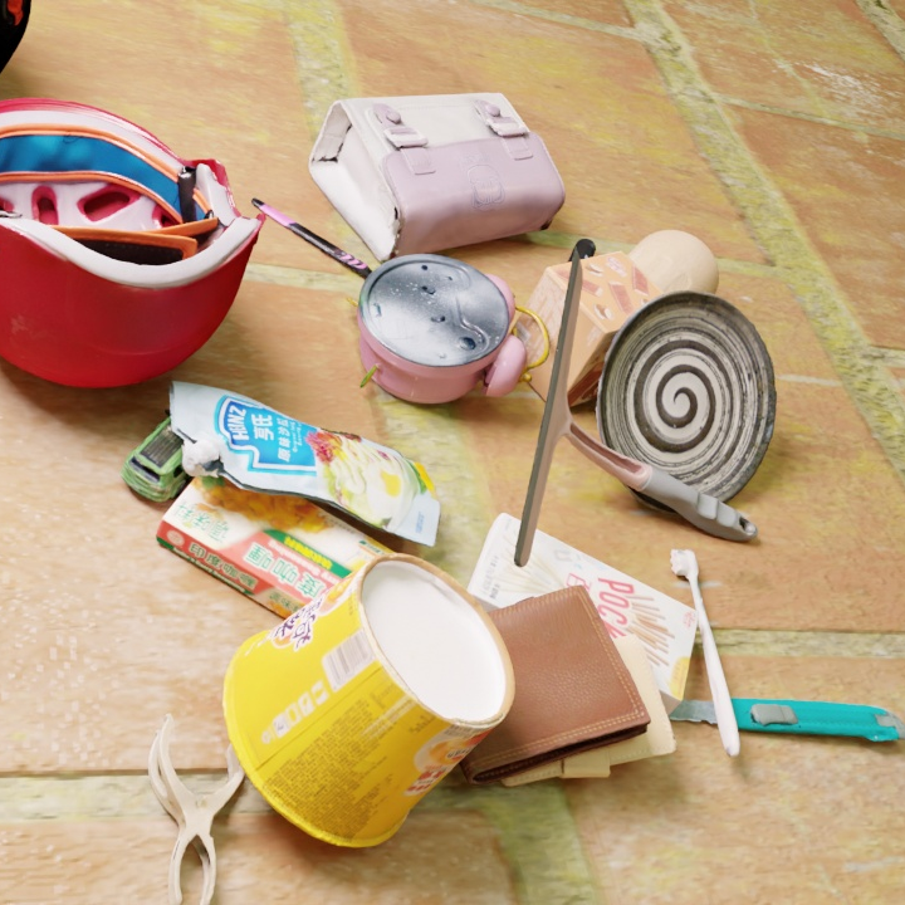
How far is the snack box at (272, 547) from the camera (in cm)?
75.3
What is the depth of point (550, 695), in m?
0.695
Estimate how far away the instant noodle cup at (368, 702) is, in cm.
63.7
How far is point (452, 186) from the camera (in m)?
0.995
